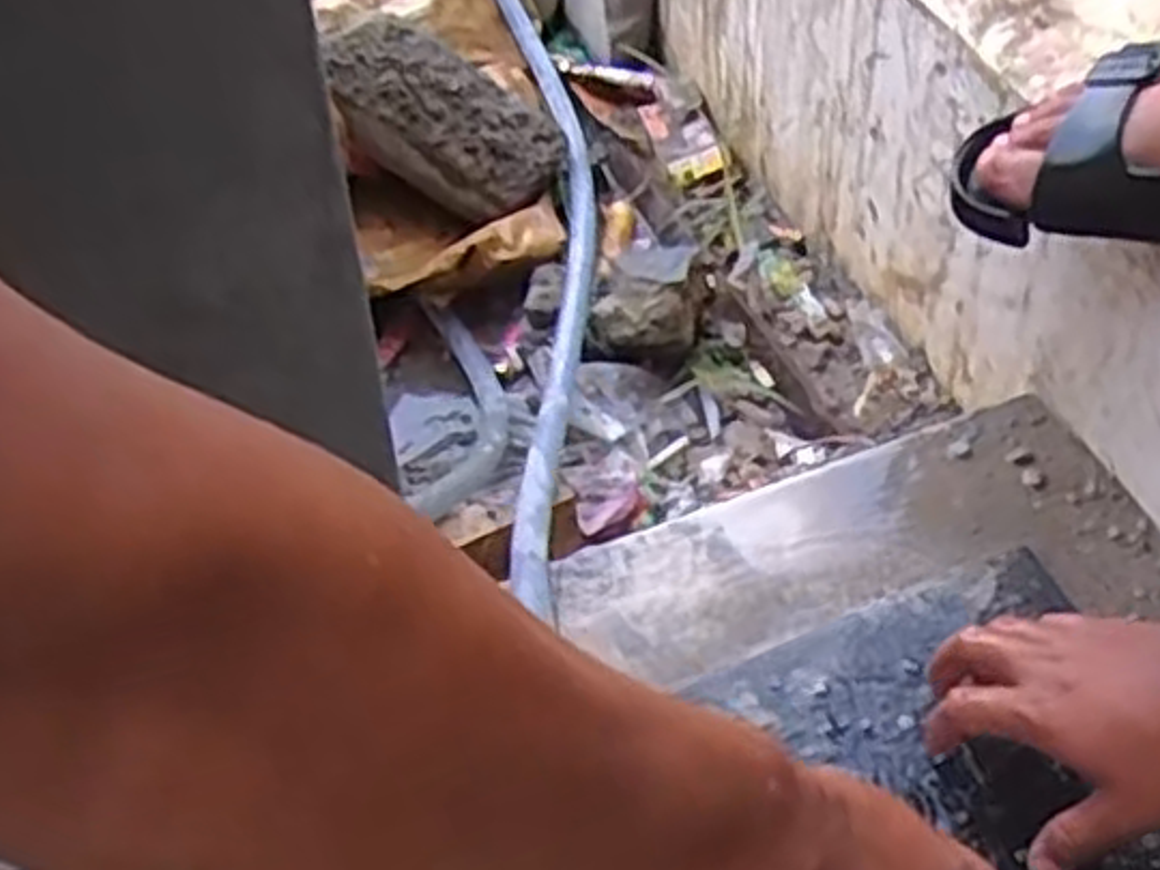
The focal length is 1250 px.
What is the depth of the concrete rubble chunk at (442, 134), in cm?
93.2
